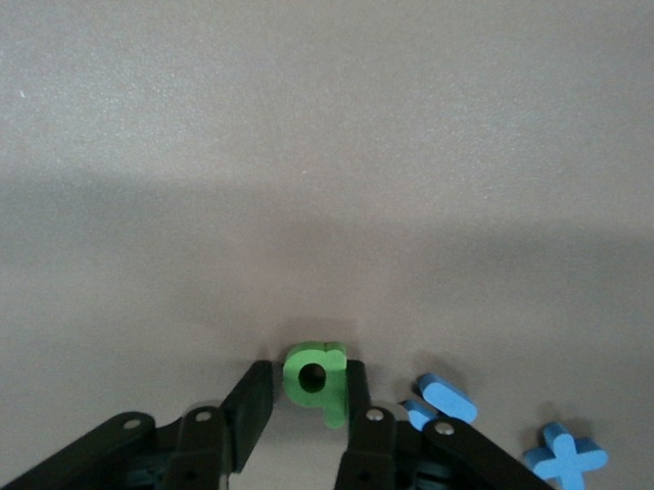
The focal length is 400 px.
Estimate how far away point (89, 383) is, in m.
0.151
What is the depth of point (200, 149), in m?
0.139
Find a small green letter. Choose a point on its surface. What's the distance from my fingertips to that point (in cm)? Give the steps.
Where the fingertips would meet: at (305, 398), depth ≈ 16.4 cm
Small green letter: at (317, 364), depth ≈ 15.5 cm
Ahead = object depth − fingertip depth = 15.5 − 16.4 = -0.9 cm
Right of the fingertips ≈ 0.5 cm
Down from the fingertips ≈ -1.7 cm
Total distance = √(ahead² + right² + down²) = √((-0.9)² + 0.5² + (-1.7)²) = 2.0 cm
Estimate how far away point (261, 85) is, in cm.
13.6
